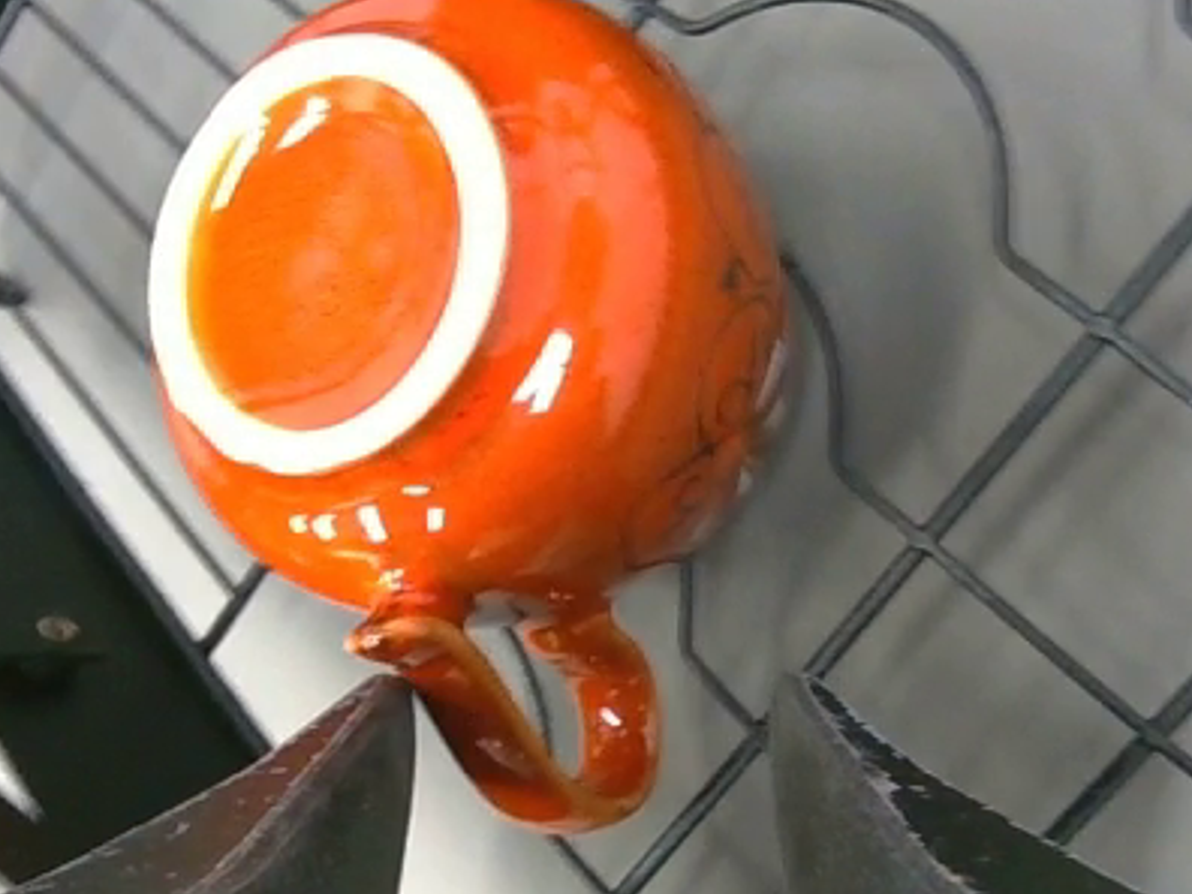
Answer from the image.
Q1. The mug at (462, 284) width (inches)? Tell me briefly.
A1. In reality, the mug at (462, 284) is 3.1 inches wide.

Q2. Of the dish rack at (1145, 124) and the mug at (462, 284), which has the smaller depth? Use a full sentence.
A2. Looking at the dish rack at (1145, 124) and the mug at (462, 284), what sits nearer the lens is the mug.

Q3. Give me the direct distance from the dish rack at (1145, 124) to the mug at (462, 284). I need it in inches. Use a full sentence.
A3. The distance of the dish rack at (1145, 124) from the mug at (462, 284) is about 4.2 inches.

